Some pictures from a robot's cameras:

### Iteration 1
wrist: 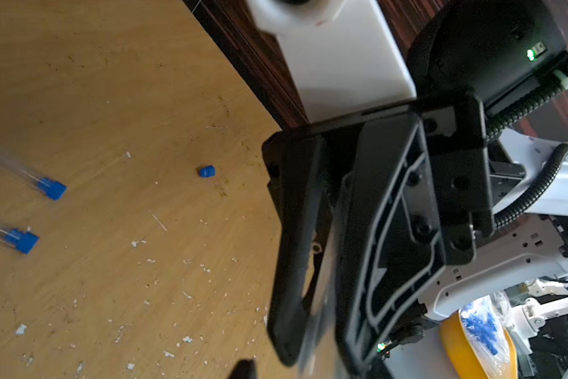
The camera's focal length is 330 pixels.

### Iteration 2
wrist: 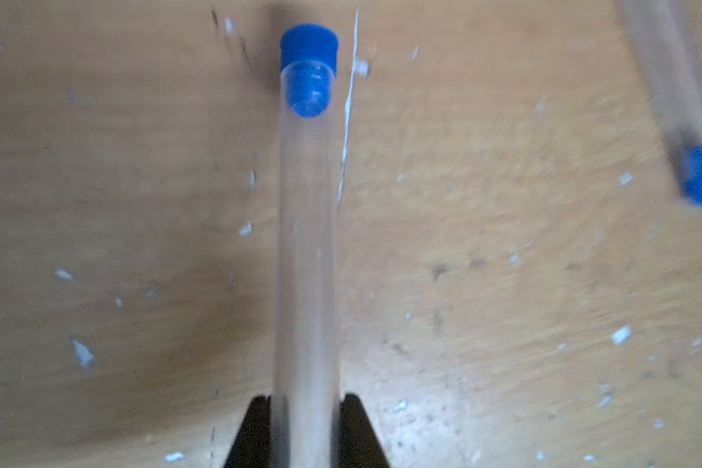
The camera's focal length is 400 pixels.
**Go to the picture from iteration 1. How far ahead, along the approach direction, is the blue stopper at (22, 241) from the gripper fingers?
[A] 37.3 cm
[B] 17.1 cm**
[B] 17.1 cm

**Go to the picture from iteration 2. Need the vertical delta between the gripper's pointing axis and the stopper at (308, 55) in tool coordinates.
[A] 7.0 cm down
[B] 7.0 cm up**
[B] 7.0 cm up

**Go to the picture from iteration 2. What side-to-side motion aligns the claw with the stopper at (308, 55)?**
0.3 cm to the right

